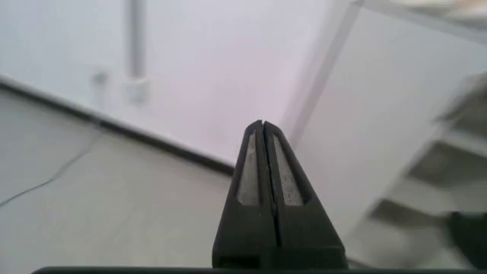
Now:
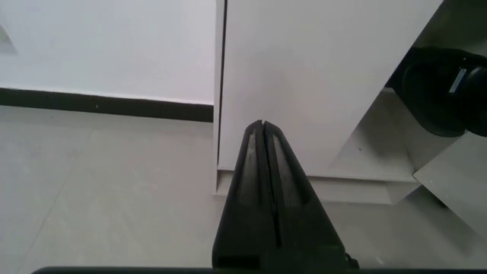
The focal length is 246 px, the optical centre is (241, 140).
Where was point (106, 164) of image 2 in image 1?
[198, 182]
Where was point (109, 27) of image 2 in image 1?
[228, 94]
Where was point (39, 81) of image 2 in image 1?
[167, 115]
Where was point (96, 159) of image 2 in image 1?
[191, 177]
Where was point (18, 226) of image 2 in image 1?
[138, 210]
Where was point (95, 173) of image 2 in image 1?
[189, 186]
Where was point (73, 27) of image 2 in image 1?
[205, 89]
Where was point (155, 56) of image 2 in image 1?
[251, 116]
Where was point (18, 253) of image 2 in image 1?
[137, 228]
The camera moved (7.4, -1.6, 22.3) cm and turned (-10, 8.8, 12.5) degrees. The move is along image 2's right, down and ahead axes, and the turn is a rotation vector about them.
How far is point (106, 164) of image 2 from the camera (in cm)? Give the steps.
In image 1: (198, 182)
Lens distortion: small
Without the rotation = (198, 182) rotated by (10, -8.8, -12.5) degrees = (165, 152)
Parallax in x = 165 - 106 = 59 px
Pixels from centre = 165 - 241 = -76 px
Depth = (focal length * move right - pixels from centre * move ahead) / parallax = (246 * 7.4 - (-76) * 22.3) / 59 = (1820.4 - (-1694.8)) / 59 = 3515.2 / 59 = 59.6 cm
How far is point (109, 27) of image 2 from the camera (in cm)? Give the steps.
In image 1: (228, 94)
Lens distortion: small
Without the rotation = (228, 94) rotated by (10, -8.8, -12.5) degrees = (173, 55)
Parallax in x = 173 - 109 = 64 px
Pixels from centre = 173 - 241 = -68 px
Depth = (focal length * move right - pixels from centre * move ahead) / parallax = (246 * 7.4 - (-68) * 22.3) / 64 = (1820.4 - (-1516.4)) / 64 = 3336.8 / 64 = 52.1 cm
